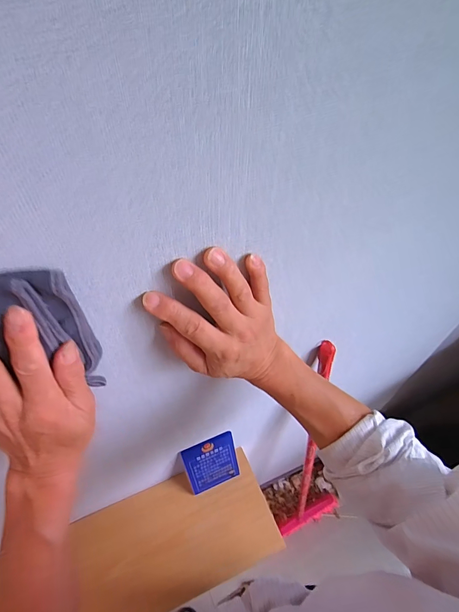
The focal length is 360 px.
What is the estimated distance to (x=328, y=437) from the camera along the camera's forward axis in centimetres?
39.9

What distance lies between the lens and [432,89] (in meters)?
0.72

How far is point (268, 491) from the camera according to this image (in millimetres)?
1312

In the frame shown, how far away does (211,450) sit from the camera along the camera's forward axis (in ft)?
2.17

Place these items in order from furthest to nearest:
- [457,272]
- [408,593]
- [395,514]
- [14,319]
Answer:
[457,272], [395,514], [408,593], [14,319]

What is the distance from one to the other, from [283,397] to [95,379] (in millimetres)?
197

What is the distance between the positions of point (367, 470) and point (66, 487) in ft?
0.97

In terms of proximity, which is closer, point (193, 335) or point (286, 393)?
point (193, 335)

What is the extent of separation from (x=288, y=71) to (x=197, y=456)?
2.840ft

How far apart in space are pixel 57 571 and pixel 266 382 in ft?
0.83

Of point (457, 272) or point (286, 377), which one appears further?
point (457, 272)

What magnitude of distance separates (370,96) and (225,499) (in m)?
0.92

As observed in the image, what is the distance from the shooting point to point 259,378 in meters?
0.39

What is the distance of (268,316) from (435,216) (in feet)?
2.24

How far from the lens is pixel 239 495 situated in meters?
0.72

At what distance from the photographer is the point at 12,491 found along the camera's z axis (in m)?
0.31

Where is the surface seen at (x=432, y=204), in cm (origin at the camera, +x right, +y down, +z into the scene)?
(46.1, -23.1, 82.8)

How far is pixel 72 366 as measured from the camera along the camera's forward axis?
0.957 ft

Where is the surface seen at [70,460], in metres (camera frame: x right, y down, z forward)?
(-0.143, 0.140, 0.322)

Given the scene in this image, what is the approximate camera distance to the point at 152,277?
284 mm

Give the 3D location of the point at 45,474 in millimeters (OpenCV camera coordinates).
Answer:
(-162, 149, 313)

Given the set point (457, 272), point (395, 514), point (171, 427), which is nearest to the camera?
point (395, 514)
